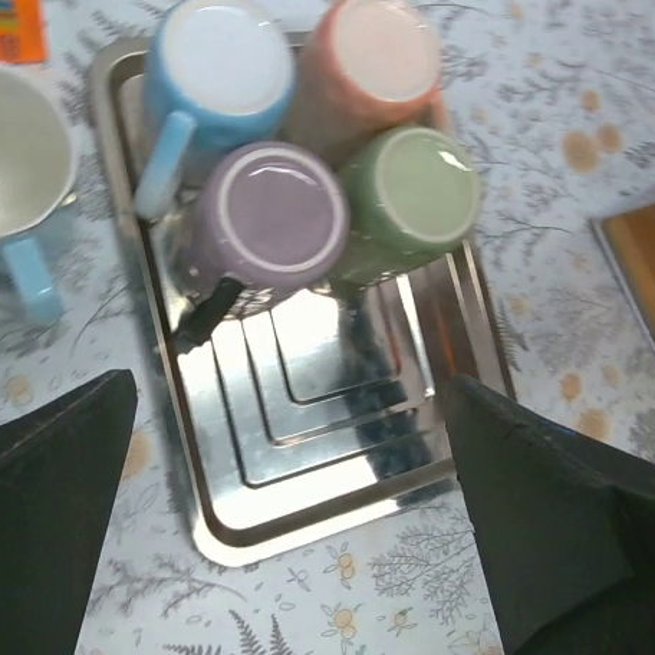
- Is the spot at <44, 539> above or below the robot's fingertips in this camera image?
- below
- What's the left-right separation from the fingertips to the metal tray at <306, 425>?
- right by 0.4 inches
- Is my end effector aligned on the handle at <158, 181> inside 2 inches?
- no
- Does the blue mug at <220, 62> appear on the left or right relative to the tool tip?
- left
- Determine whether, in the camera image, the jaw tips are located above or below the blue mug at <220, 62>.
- below
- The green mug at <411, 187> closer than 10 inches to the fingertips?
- yes
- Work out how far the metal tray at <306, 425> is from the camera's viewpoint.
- 15.1 inches
